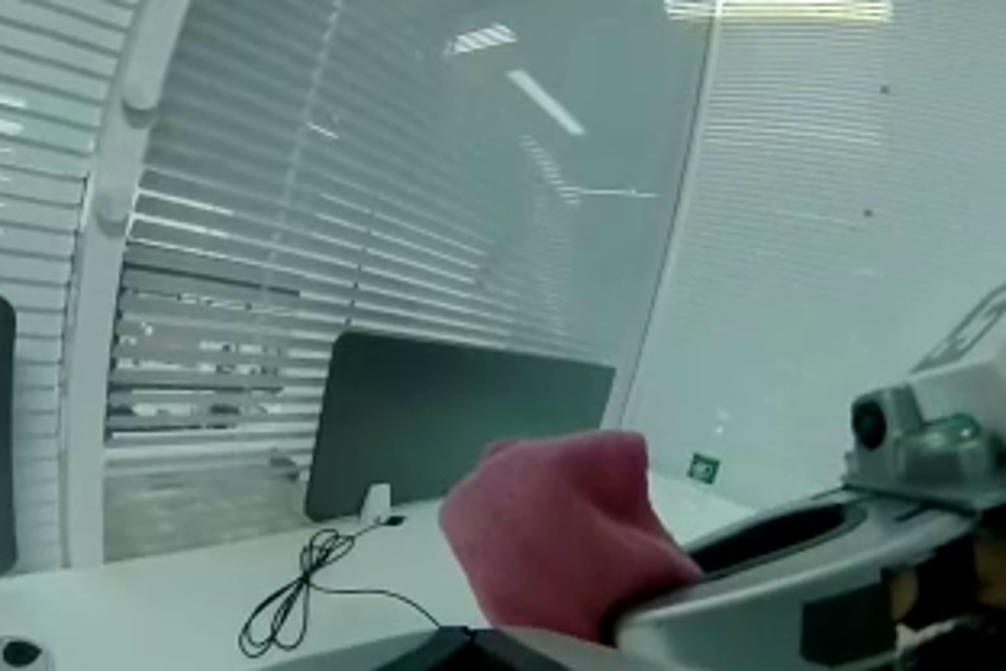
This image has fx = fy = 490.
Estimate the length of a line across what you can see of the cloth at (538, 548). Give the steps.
Physical size ≈ 6.5 cm
Edges: (468, 578), (650, 501)
Apparent size = √((650 − 468)² + (578 − 501)²) = 198 px
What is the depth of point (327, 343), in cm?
56.2
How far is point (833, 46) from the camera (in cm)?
96.6
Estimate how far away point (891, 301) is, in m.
0.94
